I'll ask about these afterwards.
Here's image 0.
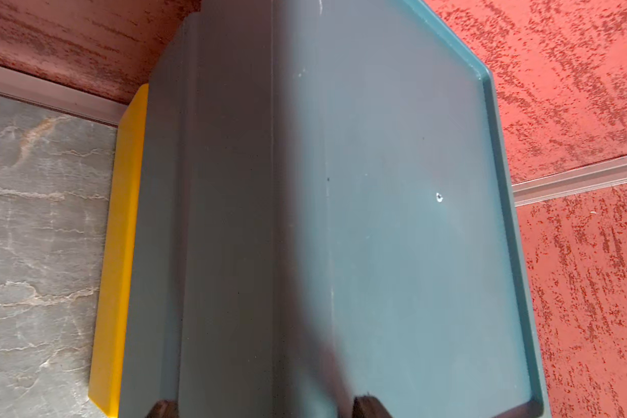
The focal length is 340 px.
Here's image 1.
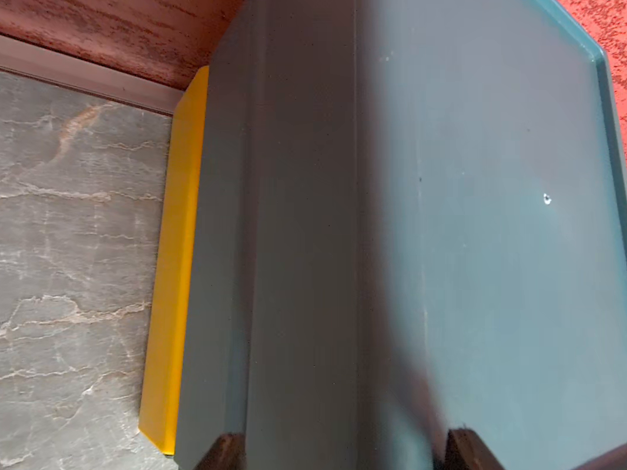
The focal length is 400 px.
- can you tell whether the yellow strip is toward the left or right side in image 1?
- left
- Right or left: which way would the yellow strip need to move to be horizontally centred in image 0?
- right
